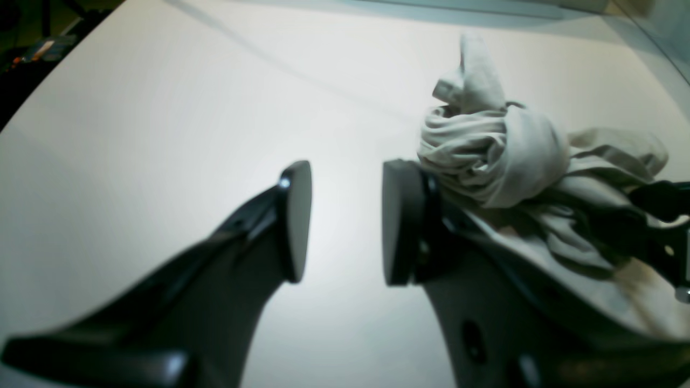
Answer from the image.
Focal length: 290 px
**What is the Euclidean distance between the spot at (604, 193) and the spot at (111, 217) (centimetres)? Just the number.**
44

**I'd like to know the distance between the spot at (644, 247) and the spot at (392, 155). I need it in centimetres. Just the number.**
23

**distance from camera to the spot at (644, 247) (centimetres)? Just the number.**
21

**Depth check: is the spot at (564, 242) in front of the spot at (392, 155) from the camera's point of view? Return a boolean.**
True

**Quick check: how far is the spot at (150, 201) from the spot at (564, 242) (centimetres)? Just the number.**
39

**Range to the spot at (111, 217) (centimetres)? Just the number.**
28

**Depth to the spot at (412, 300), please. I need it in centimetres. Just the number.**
24

